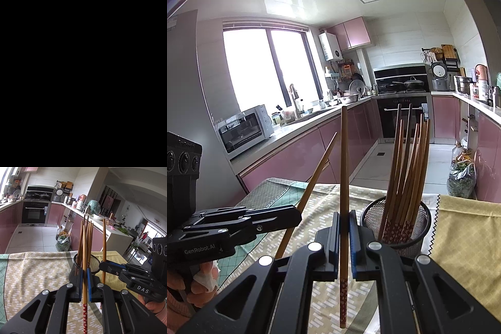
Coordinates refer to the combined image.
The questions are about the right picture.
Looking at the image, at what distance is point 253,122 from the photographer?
0.929 meters

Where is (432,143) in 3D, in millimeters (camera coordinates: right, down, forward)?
(1488, -388, 2047)

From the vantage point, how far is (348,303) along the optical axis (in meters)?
0.163

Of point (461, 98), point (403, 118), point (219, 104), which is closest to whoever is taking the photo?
point (219, 104)

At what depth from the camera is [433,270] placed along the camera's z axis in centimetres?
5.0

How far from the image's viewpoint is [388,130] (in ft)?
7.668

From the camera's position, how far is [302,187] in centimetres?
47.3

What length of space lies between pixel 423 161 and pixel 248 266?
0.385m

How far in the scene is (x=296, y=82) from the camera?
1.931m

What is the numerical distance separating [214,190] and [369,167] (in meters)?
1.710

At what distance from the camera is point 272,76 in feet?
5.110

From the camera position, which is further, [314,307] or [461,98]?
[461,98]

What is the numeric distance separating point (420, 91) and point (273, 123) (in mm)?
1999

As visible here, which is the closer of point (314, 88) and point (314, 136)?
point (314, 136)

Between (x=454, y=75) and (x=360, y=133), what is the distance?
191.6 centimetres

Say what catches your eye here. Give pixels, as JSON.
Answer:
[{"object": "tabletop", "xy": [490, 244]}, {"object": "mesh holder", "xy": [417, 247]}]

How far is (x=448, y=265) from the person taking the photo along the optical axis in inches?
6.20

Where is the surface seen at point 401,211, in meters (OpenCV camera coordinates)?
(0.090, 0.060, 0.191)
